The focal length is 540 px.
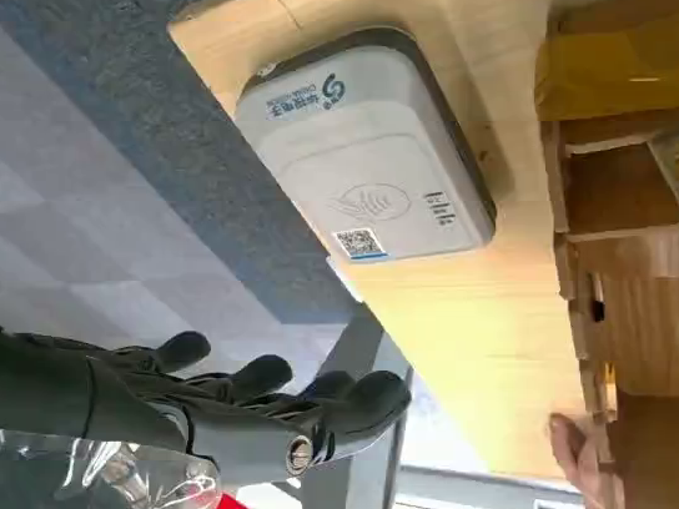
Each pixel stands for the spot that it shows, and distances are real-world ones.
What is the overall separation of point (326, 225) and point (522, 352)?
20.7 cm

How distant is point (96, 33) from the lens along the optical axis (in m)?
1.188

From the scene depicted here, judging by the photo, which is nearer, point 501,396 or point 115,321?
point 501,396

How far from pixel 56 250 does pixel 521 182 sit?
2224mm

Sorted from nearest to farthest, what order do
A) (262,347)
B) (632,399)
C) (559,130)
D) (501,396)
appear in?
(559,130) < (632,399) < (501,396) < (262,347)

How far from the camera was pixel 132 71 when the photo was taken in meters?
1.257

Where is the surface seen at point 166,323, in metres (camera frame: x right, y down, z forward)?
(-0.813, 0.326, 2.461)

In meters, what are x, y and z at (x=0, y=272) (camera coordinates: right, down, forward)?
(-1.653, 0.090, 2.438)

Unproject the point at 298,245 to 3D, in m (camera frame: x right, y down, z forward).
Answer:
(-0.133, -0.030, 1.709)

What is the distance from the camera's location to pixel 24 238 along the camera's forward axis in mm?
2094

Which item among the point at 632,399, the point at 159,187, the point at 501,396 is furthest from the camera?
the point at 159,187

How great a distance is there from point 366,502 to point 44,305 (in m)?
2.083

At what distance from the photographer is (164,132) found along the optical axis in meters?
1.415

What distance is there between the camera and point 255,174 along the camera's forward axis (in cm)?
146.9

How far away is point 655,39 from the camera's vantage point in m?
0.176

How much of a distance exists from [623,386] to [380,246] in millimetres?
126

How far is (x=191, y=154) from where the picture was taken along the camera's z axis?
4.787ft

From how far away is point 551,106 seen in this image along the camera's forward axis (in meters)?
0.172

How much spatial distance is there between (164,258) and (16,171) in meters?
0.595

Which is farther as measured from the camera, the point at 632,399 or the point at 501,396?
the point at 501,396

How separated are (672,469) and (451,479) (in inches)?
134.88

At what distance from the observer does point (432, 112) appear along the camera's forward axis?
8.72 inches

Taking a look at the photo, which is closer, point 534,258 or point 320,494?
point 534,258
